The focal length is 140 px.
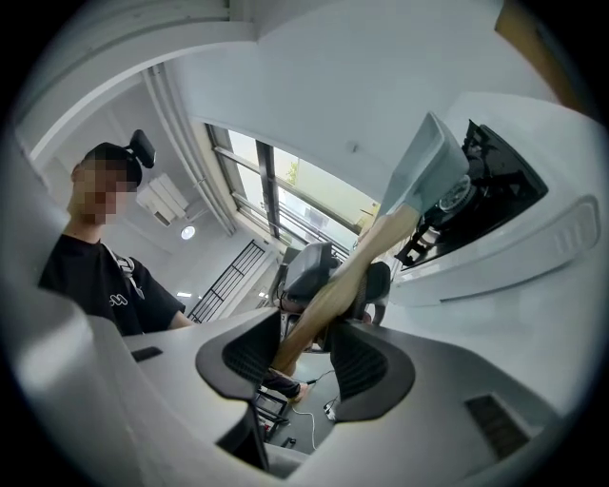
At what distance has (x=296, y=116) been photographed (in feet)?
3.690

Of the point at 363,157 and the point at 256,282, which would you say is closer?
the point at 363,157

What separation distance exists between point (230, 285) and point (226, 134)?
518.8cm

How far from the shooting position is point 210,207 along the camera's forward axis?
4.360 metres

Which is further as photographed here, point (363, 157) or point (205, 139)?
point (205, 139)

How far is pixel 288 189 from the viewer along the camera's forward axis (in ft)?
8.239

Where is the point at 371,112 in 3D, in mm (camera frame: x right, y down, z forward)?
(485, -945, 793)

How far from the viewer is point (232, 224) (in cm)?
597.9

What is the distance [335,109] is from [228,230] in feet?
20.560

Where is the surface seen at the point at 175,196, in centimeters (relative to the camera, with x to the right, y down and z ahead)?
(-383.8, -131.0, 328.0)

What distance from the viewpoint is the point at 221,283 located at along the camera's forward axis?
524.5cm

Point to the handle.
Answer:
[353, 276]

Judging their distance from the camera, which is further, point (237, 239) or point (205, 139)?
point (237, 239)

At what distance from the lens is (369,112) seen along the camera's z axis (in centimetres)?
79.9

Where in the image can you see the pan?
(427, 166)

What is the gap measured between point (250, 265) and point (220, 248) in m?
1.573

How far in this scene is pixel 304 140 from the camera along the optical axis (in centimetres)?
131.1

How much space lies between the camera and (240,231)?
20.477ft

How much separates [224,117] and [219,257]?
5.348m
